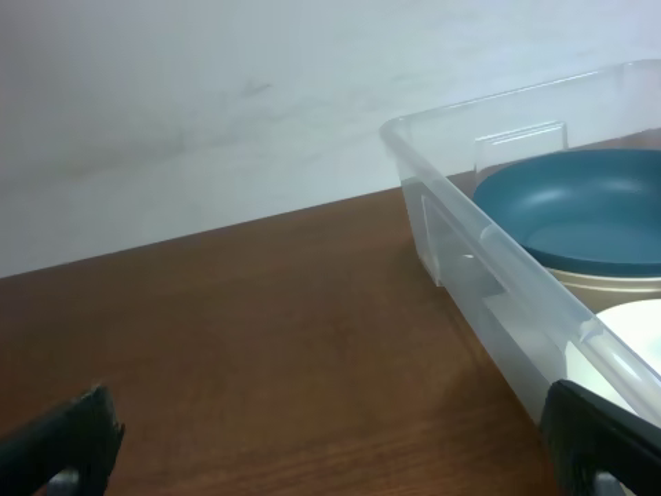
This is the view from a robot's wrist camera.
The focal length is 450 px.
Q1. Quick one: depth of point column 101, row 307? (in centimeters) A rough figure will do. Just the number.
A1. 52

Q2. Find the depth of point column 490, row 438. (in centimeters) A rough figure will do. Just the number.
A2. 27

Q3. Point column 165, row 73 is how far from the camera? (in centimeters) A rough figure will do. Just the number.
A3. 55

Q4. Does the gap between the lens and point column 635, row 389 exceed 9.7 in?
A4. no

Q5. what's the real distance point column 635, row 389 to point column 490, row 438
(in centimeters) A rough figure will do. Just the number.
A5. 16

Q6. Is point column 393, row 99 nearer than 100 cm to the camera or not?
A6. yes

